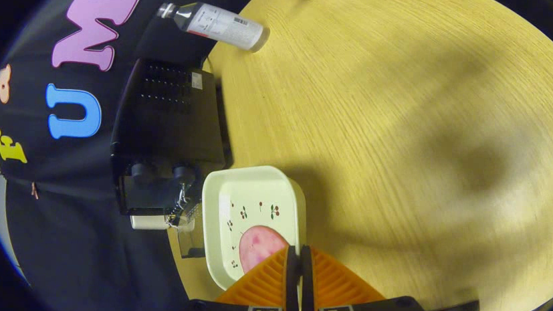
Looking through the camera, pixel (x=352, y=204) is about 17.8 centimeters away.
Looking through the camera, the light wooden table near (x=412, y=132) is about 13.9 centimeters away.
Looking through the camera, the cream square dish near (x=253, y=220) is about 19.2 centimeters away.
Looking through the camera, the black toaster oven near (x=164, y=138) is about 28.7 centimeters away.
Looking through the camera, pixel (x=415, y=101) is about 13.7 centimeters away.
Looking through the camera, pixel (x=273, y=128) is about 28.1 centimeters away.
